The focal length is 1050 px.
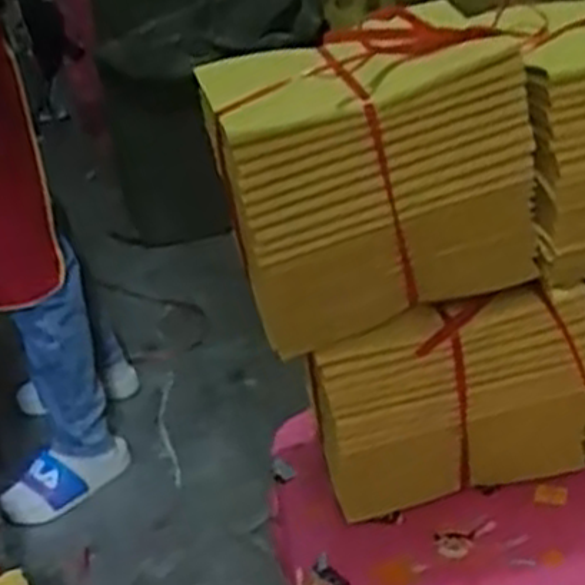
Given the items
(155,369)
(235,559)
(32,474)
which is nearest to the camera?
(235,559)

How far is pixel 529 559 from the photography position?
0.612 meters

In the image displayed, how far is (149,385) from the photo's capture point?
2033 mm

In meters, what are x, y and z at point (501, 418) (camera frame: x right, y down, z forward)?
(0.127, 0.076, 0.628)

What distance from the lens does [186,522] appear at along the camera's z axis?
167.6cm

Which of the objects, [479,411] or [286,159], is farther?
[479,411]

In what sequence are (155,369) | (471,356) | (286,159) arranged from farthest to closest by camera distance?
(155,369) → (471,356) → (286,159)

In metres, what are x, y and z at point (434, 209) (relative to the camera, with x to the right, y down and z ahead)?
(0.076, -0.044, 0.563)

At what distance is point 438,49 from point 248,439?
4.471 ft

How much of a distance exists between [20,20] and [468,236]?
4.092ft

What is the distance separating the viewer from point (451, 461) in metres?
0.639

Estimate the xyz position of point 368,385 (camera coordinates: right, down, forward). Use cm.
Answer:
(4.4, 5.3, 59.8)

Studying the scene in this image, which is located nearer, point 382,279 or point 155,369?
point 382,279

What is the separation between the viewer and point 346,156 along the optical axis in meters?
0.540

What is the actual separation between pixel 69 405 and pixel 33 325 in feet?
0.464

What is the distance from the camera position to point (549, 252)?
1.954ft

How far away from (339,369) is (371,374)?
1.9cm

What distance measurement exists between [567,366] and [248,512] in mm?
1140

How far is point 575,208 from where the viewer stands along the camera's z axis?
58.4cm

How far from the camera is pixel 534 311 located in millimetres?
587

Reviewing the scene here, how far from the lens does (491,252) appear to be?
0.587m

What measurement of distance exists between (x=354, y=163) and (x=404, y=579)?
0.248 m
